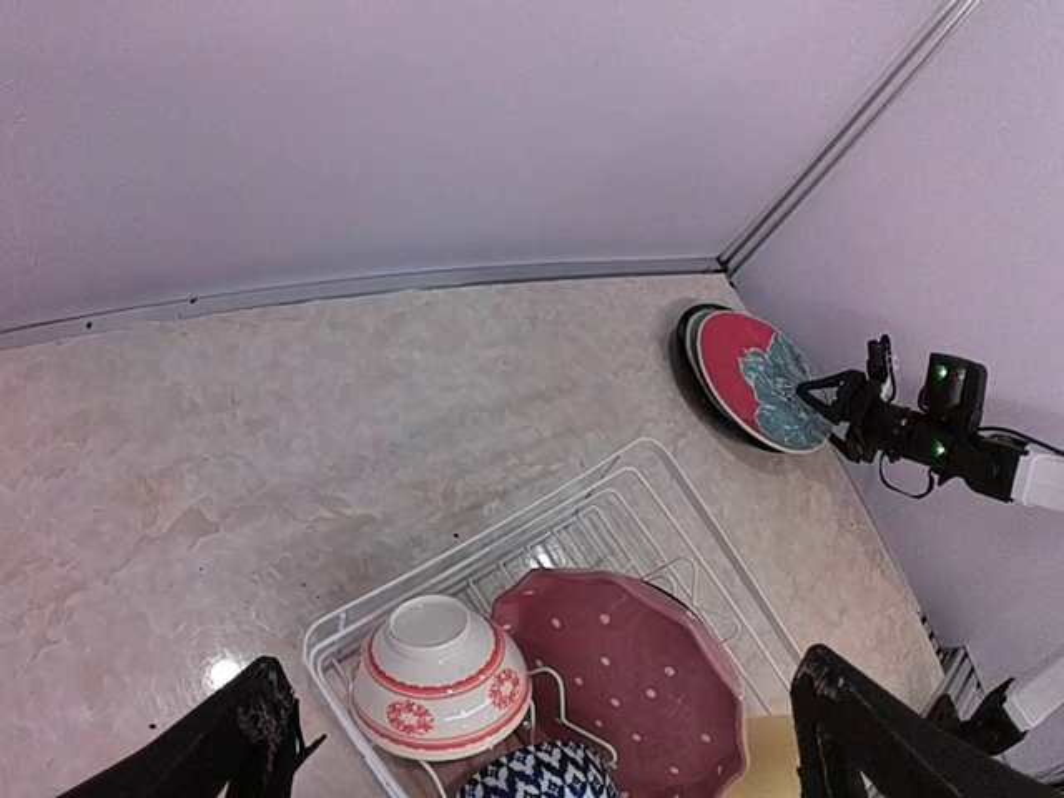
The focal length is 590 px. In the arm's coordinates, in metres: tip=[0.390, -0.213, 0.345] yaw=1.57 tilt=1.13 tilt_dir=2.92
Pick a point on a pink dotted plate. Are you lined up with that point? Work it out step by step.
Pink dotted plate: pixel (652, 682)
Where the gripper would land, going straight down: (335, 740)
Error right in the picture: about 0.153 m
Error up in the picture: about 0.033 m
Picture right, in the arm's axes = (cos(yaw), sin(yaw)) = (cos(1.57), sin(1.57)) = (0.001, 1.000)
Picture up, in the arm's axes = (-sin(yaw), cos(yaw)) = (-1.000, 0.001)
Move = error right * picture right + error up * picture up = 0.153 * (0.001, 1.000) + 0.033 * (-1.000, 0.001) = (-0.033, 0.153) m
New position = tip + move = (0.390, -0.213) + (-0.033, 0.153) = (0.357, -0.060) m
Length of the move = sqrt((-0.033)^2 + 0.153^2) = 0.157 m
Lined up (within 0.02 m)? 0.157 >= 0.02, so no
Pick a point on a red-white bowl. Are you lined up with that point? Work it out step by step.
Red-white bowl: pixel (441, 689)
Where the gripper would land, going straight down: (335, 740)
Error right in the picture: about 0.043 m
Error up in the picture: about 0.030 m
Picture right, in the arm's axes = (cos(yaw), sin(yaw)) = (cos(1.57), sin(1.57)) = (0.001, 1.000)
Picture up, in the arm's axes = (-sin(yaw), cos(yaw)) = (-1.000, 0.001)
Move = error right * picture right + error up * picture up = 0.043 * (0.001, 1.000) + 0.030 * (-1.000, 0.001) = (-0.030, 0.043) m
New position = tip + move = (0.390, -0.213) + (-0.030, 0.043) = (0.360, -0.170) m
Length of the move = sqrt((-0.030)^2 + 0.043^2) = 0.052 m
Lined up (within 0.02 m)? 0.052 >= 0.02, so no
